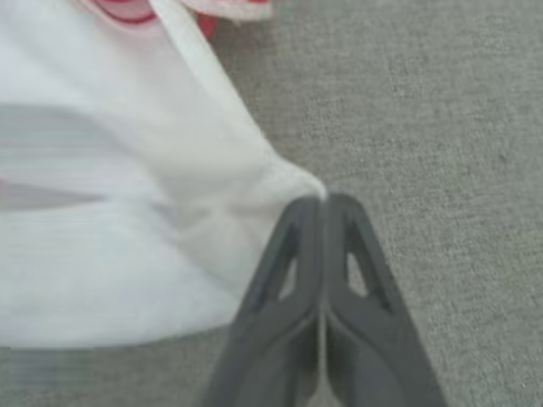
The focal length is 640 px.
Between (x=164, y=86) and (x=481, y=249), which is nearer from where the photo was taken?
(x=164, y=86)

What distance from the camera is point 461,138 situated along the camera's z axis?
181 mm

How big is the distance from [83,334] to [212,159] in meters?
0.047

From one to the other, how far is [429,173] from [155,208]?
0.080m

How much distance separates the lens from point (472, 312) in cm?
16.6

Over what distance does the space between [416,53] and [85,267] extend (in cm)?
11.3

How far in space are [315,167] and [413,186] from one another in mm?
28

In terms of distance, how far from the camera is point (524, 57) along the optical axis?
0.190m

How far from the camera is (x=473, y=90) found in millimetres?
186

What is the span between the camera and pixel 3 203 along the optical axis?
150 millimetres

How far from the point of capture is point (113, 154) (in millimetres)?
137

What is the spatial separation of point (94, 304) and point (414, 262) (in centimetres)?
8.2

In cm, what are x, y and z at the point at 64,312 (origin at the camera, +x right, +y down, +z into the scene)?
(-4.3, 2.3, 14.0)

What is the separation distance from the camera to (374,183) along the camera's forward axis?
0.577ft

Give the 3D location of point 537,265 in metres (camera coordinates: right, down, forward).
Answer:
(0.074, 0.017, 0.170)

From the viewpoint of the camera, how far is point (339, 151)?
179mm

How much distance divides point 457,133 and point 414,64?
0.025 metres

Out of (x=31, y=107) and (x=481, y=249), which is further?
(x=481, y=249)

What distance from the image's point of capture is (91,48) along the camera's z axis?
0.139 m

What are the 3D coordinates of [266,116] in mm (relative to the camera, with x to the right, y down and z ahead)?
(-1, -25, 182)
